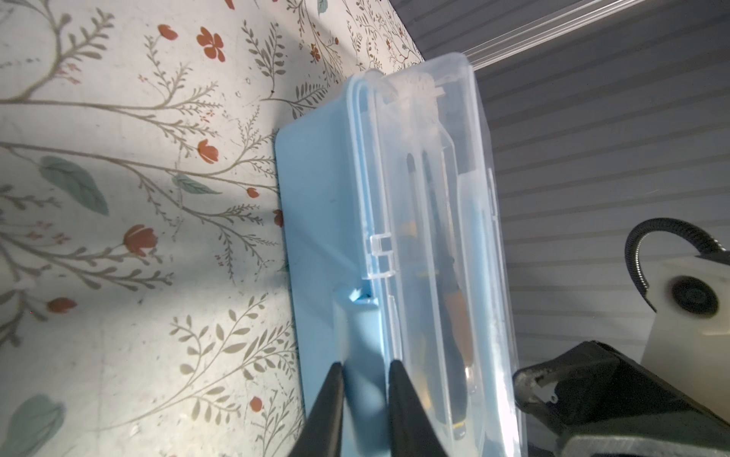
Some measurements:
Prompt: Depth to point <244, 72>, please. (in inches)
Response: 6.5 inches

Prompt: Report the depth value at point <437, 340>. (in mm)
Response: 131 millimetres

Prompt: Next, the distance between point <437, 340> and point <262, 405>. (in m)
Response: 0.108 metres

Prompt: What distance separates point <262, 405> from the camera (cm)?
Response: 15.0 centimetres

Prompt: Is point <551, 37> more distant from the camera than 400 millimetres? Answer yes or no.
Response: yes

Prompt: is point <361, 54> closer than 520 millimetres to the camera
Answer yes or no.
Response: yes

